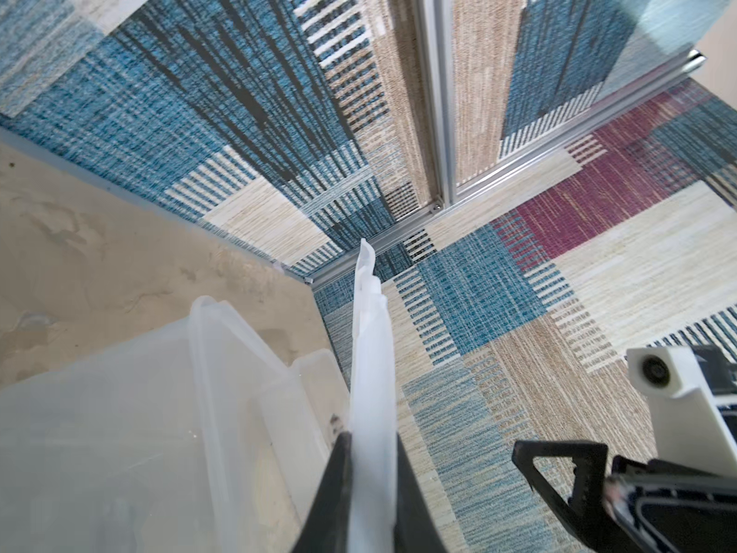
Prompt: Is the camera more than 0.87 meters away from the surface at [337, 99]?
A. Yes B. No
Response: B. No

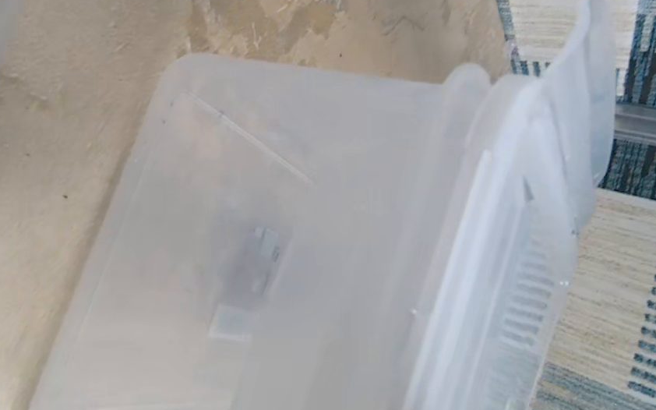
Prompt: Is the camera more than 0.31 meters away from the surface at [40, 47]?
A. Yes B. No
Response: B. No

